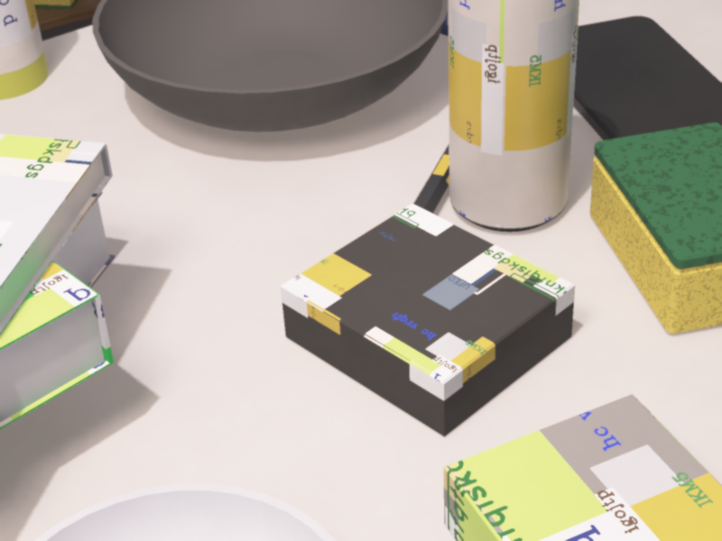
So how far away from us is the sponge at <665, 219> in this picture (centimetres)? Return JSON.
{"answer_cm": 50.8}
So how far away from us is the surface at <222, 291> in this picture (centimetres)? Return JSON.
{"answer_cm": 54.8}
So how far away from us is the box at <429, 316> in this picture (centimetres)? Return JSON.
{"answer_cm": 48.5}
So how far away from us is the bowl at <266, 56> in this picture (centimetres)? Return JSON.
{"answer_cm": 70.7}
So how far away from us is the surface at <124, 535> in this picture (centimetres)? Return JSON.
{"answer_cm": 42.0}
So how far away from us is the surface at <360, 240> in this picture (centimetres)? Return JSON.
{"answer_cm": 52.6}
Is the separation between the surface at <263, 68> and the camera under 50 centimeters? Return JSON.
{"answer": false}
